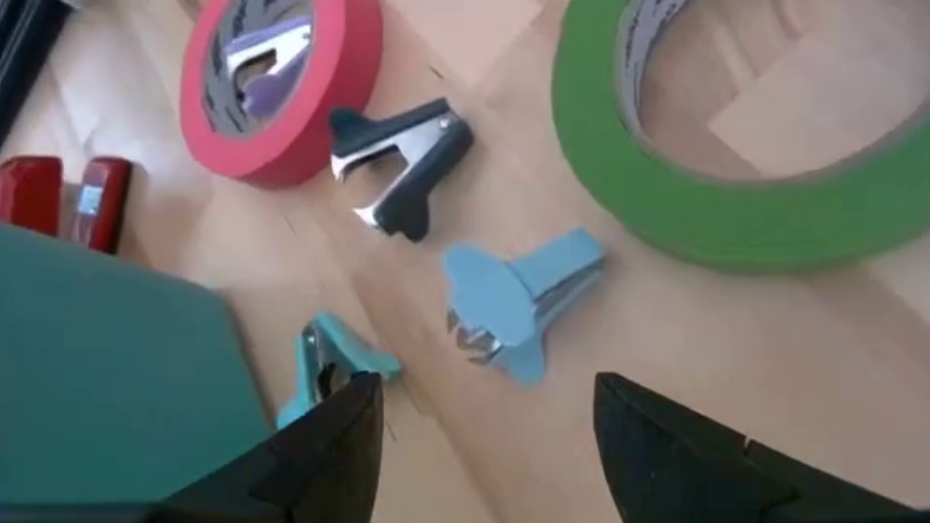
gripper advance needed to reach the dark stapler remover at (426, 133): 124 millimetres
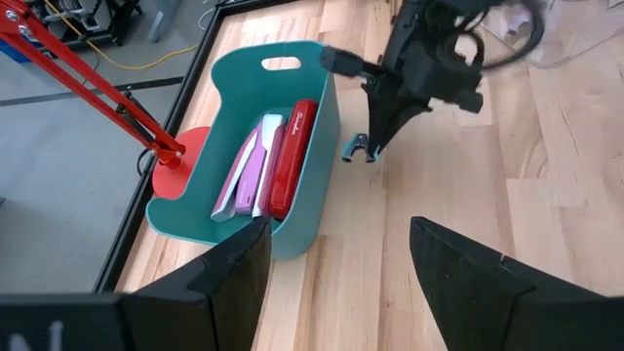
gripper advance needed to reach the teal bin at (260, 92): 406 millimetres
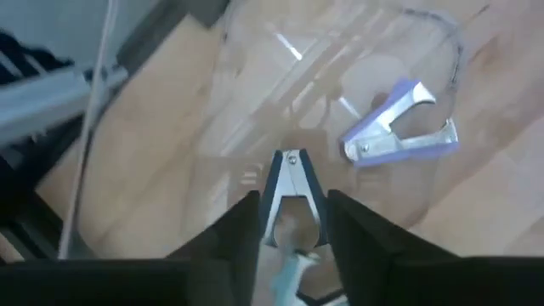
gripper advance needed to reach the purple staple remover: 48 millimetres
